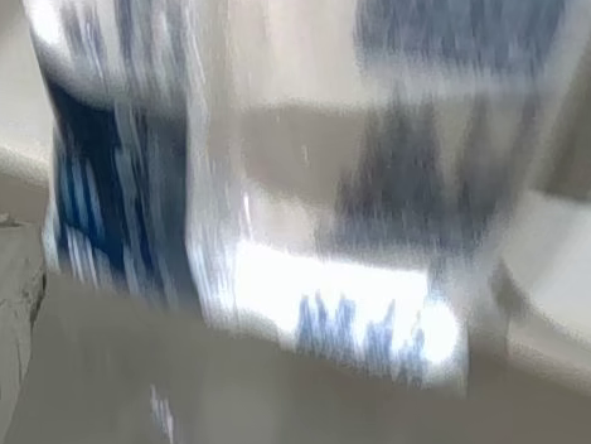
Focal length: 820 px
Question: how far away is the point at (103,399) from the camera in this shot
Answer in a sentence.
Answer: The depth of the point at (103,399) is 205 mm.

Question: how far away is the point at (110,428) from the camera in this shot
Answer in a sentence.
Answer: The depth of the point at (110,428) is 199 mm.

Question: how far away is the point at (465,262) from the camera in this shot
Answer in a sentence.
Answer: The depth of the point at (465,262) is 168 mm.

